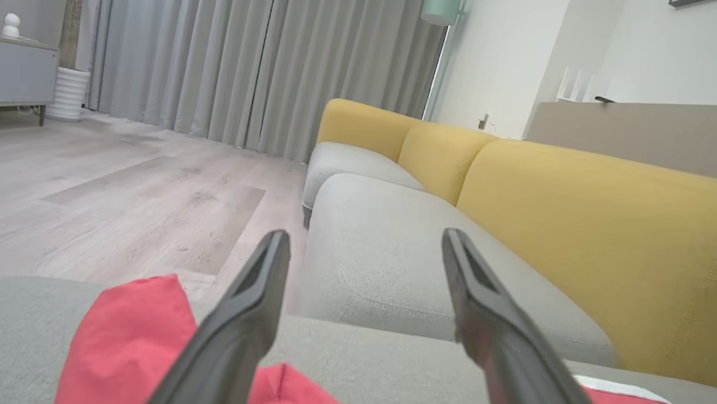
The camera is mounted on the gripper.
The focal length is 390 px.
Operator: Measured from the camera, is the pale wooden floor seen at x=53, y=194 farther than the white wall seen at x=570, y=27?
A: Yes
B: No
Robot: B
Operator: So how far away from us is the spot at x=533, y=7 in this picture?
A: 4.50 meters
B: 2.08 meters
C: 21.01 meters
D: 9.72 meters
Robot: B
Operator: Roughly how far is the yellow backrest seen at x=649, y=242 from the white wall seen at x=570, y=27 in the actual scene?
A: 1.43 meters
B: 6.90 meters
C: 3.14 meters
Robot: A
